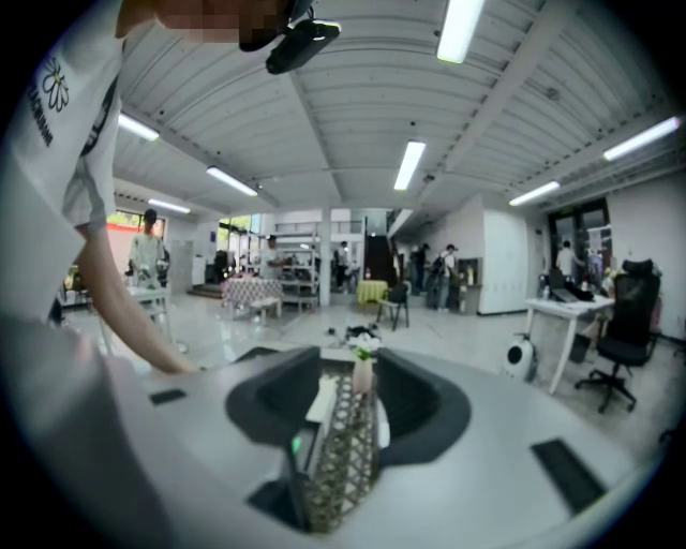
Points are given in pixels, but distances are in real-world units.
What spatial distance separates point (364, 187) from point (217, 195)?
3.866 m

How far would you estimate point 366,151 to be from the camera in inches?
87.45

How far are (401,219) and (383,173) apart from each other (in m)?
2.587

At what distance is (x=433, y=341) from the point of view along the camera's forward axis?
203.0 cm

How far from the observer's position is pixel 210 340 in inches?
70.62

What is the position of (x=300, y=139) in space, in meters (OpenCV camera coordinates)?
(-0.685, -1.925, 1.948)

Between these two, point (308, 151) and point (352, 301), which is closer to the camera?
point (308, 151)

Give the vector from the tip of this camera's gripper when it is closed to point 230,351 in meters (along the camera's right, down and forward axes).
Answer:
(-1.448, 0.946, 1.546)

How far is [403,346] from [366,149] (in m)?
2.923

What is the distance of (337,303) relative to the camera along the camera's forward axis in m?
4.171

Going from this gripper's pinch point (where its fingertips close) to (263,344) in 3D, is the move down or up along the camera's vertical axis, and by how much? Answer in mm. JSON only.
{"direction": "down", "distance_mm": 926}

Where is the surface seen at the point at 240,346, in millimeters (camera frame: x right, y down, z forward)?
(-1390, 984, 1778)

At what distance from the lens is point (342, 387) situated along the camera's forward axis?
480mm

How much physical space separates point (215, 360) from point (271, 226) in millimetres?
5449

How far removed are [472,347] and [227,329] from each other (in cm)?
363.5

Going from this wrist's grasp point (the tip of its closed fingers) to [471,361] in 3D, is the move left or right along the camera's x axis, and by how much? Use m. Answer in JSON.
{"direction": "right", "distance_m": 1.410}

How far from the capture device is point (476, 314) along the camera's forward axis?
118.31 inches

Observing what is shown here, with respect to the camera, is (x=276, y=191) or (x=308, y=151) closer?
(x=308, y=151)

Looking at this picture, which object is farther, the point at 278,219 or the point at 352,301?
the point at 278,219

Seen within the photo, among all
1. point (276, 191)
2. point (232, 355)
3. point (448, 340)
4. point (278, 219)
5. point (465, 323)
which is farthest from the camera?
point (278, 219)

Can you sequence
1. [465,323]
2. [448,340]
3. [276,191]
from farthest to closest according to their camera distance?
1. [276,191]
2. [465,323]
3. [448,340]

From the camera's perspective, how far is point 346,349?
1.879 meters

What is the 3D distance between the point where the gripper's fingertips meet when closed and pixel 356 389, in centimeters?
46.5

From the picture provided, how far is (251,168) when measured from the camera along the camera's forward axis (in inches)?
100.26

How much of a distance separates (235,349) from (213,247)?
19.863ft

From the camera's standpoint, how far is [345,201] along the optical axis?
4.115 meters

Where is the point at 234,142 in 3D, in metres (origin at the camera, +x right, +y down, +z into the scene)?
(-1.698, -1.941, 1.751)
